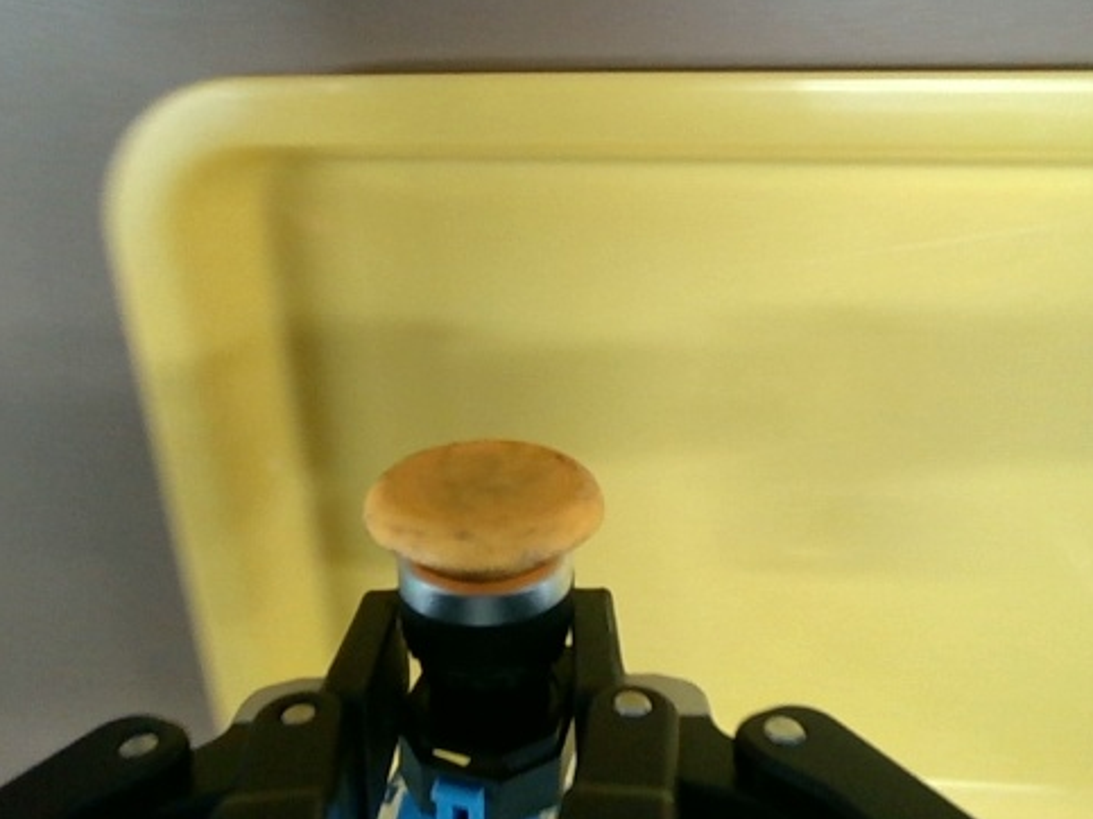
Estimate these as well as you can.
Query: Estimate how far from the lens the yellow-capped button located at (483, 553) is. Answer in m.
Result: roughly 0.126 m
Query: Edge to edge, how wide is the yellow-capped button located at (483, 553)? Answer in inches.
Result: roughly 1.5 in
